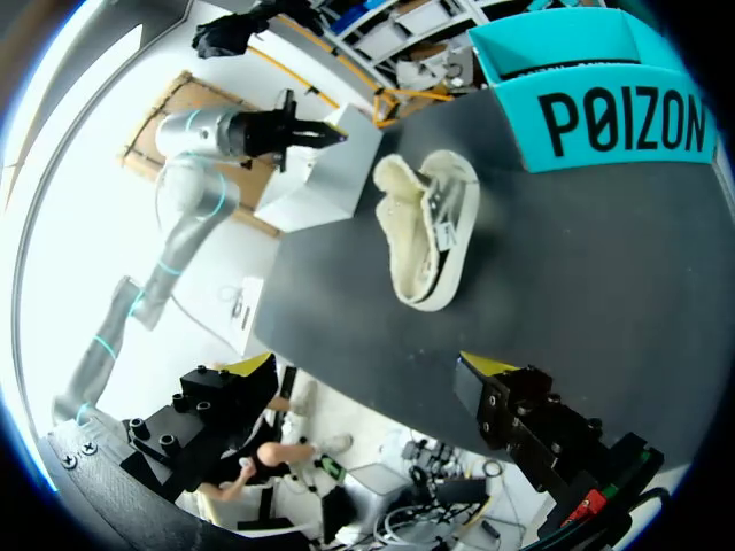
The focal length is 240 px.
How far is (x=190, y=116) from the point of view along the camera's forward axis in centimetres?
27.2

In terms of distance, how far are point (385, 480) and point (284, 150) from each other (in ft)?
3.800

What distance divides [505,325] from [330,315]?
0.338m

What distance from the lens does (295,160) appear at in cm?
80.7

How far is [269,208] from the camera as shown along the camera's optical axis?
631 millimetres

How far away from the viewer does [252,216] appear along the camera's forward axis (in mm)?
1390

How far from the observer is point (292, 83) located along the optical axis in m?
1.587

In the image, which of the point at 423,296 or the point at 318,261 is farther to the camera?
the point at 318,261

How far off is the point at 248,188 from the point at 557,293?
1.600 meters

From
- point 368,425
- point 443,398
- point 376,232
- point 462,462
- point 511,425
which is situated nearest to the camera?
point 511,425

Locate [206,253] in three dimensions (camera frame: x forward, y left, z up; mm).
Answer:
(1304, 1027, 123)

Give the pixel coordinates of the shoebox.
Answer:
(609, 103)

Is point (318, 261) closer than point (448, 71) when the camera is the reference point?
Yes

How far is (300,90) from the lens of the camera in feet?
5.407

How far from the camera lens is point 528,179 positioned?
27.6 centimetres

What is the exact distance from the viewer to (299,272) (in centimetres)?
64.8

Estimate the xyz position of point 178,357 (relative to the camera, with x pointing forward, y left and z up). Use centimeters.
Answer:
(115.1, 122.1, -55.1)

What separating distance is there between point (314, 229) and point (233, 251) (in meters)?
1.053

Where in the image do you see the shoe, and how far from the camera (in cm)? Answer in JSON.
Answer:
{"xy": [431, 224], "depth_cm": 27.5}
